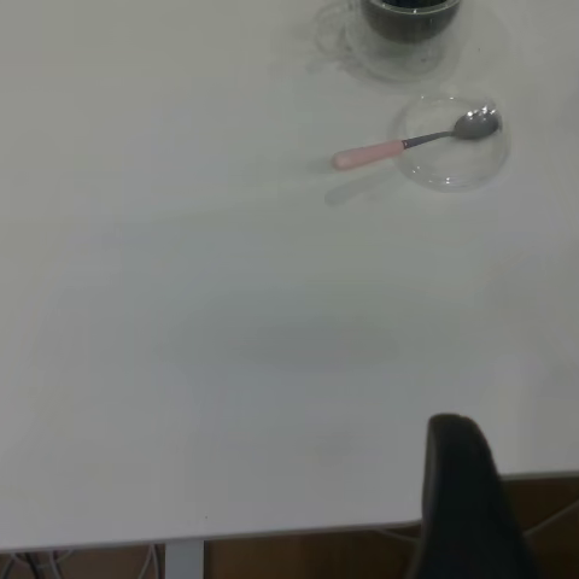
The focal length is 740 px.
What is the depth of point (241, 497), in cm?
45.8
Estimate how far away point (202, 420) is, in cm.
47.9
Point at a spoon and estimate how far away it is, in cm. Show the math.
Position in the image: (478, 123)
Edge pixels: (332, 161), (498, 119)
Span in pixels = sqrt((498 - 332)**2 + (161 - 119)**2) = 171 px
Real span ~ 13.2 cm
Distance = focal length * real span / span in pixels = 740 * 13.2 / 171 = 57.1 cm
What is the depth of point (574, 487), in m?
1.184
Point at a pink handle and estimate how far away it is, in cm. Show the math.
Position in the image: (355, 157)
Edge pixels: (332, 163), (403, 146)
Span in pixels = sqrt((403 - 332)**2 + (163 - 146)**2) = 73 px
Real span ~ 5.4 cm
Distance = focal length * real span / span in pixels = 740 * 5.4 / 73 = 54.7 cm
